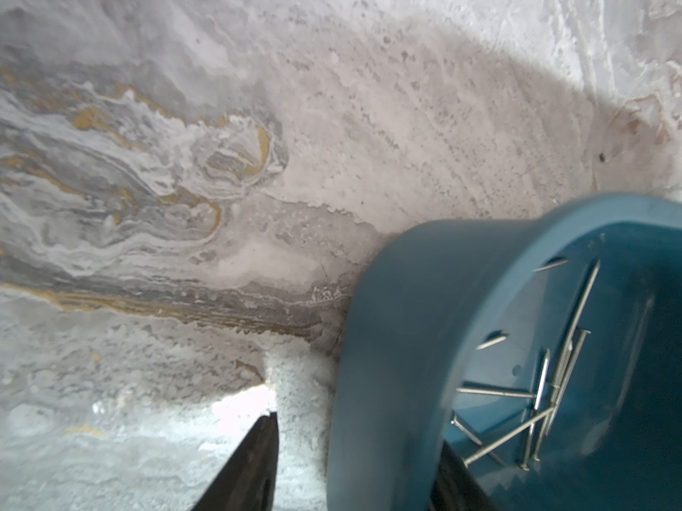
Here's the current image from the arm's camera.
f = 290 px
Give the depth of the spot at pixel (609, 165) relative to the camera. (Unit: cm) Its depth is about 15.6 cm.
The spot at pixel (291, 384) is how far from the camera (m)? 0.113 m from the camera.
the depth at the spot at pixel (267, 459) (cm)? 8.1 cm.
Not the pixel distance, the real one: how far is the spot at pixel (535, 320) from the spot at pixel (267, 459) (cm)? roughly 14.8 cm
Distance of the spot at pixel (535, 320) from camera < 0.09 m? no
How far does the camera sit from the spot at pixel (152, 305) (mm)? About 90 mm.
